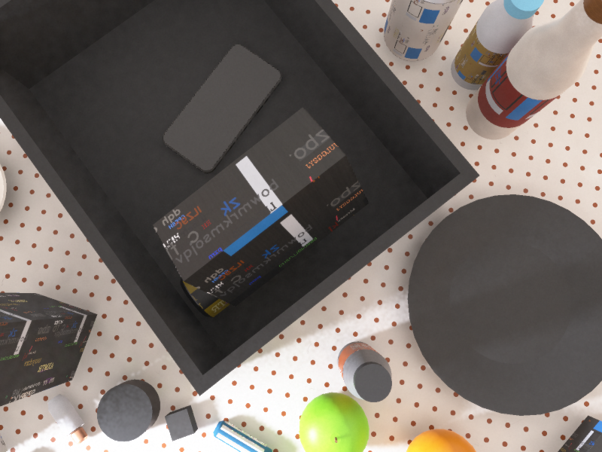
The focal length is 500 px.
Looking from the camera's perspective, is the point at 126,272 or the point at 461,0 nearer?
the point at 126,272

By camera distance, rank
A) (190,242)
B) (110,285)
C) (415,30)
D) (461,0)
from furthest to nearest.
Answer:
(110,285)
(415,30)
(461,0)
(190,242)

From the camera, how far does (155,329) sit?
0.42 meters

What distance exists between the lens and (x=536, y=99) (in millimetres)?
444

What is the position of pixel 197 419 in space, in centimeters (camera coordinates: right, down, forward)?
(-10.8, 20.1, 52.2)

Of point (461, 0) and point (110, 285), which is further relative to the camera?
point (110, 285)

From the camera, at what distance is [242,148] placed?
0.56 metres

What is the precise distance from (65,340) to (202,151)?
0.773 ft

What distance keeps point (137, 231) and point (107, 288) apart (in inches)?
2.73

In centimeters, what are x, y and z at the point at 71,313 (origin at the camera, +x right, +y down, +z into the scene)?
(-22.7, 8.6, 49.5)

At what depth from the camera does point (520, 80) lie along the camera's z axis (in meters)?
0.43

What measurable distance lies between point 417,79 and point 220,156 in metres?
0.24

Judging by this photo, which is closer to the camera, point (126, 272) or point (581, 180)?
point (126, 272)

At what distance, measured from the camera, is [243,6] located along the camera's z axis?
58.1 centimetres

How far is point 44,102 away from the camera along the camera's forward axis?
1.863 feet

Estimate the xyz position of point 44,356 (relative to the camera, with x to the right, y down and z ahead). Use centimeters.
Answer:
(-23.1, 11.8, 45.1)

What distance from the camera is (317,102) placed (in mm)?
564

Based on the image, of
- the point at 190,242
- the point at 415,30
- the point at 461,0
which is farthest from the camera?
the point at 415,30

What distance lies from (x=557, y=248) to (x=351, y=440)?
0.969ft

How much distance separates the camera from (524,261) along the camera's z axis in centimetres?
53.6

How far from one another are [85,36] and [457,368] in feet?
1.77

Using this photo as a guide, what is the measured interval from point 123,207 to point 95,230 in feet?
0.41

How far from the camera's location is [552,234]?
1.747ft
